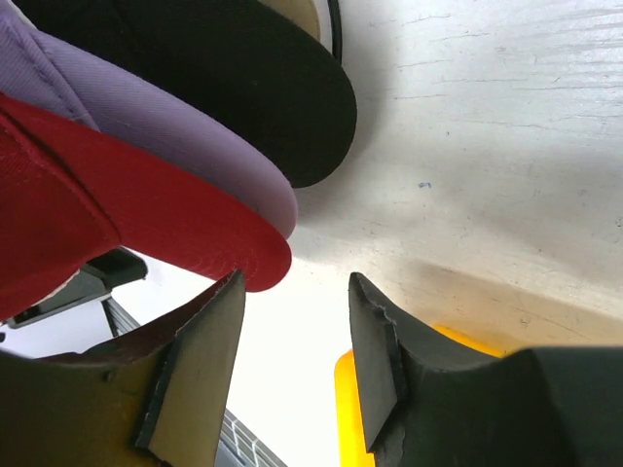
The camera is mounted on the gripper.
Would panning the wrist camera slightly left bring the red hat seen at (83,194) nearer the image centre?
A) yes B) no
A) yes

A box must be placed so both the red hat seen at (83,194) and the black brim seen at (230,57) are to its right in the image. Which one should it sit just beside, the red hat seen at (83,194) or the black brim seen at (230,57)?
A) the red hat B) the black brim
A) the red hat

